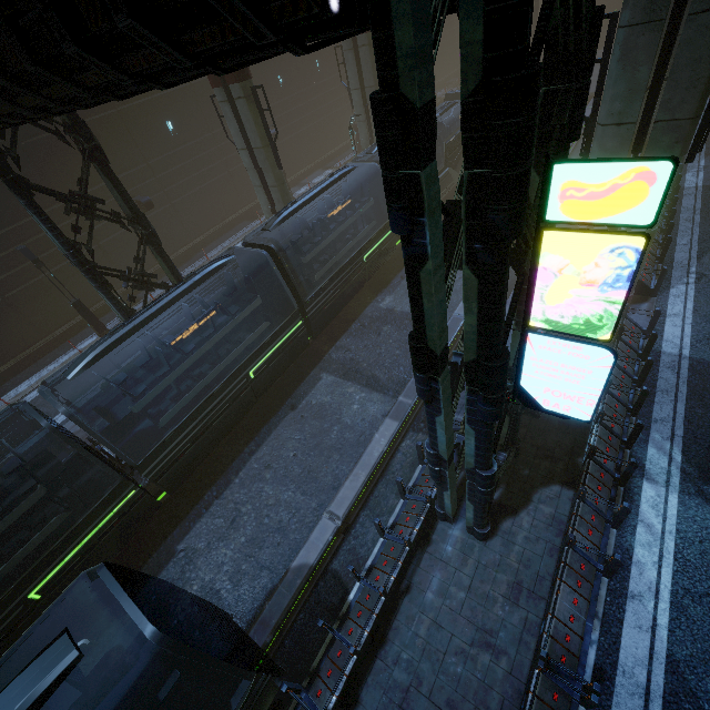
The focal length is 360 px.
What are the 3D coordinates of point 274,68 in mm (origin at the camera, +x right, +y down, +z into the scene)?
(-6981, -24891, 30812)

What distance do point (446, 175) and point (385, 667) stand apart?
24.5 m

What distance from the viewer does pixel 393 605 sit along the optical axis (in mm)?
8578

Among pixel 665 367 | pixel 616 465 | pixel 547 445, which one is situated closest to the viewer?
pixel 616 465

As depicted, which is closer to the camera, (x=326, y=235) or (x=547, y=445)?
(x=547, y=445)

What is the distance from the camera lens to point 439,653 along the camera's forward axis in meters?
7.77

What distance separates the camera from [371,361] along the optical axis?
1614 centimetres

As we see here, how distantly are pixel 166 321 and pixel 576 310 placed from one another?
21478 millimetres

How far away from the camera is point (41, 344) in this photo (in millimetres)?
21891

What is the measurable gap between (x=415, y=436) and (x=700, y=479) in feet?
24.9

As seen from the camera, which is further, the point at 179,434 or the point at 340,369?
the point at 340,369

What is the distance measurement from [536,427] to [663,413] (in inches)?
140

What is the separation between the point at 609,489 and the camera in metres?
9.00

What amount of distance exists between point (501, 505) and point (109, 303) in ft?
49.4

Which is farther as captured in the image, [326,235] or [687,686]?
[326,235]

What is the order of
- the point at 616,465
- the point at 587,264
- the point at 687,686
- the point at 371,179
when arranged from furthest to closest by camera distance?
the point at 371,179 → the point at 616,465 → the point at 687,686 → the point at 587,264

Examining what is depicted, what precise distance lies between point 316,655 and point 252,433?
810 centimetres

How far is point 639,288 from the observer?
1374cm

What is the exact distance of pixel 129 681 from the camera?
600 centimetres

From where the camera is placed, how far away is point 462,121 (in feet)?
9.50

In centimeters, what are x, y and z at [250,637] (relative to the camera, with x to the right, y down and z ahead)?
(-254, 683, 859)

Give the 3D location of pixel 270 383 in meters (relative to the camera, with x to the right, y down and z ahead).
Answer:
(-3.54, 1.18, 14.79)

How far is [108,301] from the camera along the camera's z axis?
523 inches
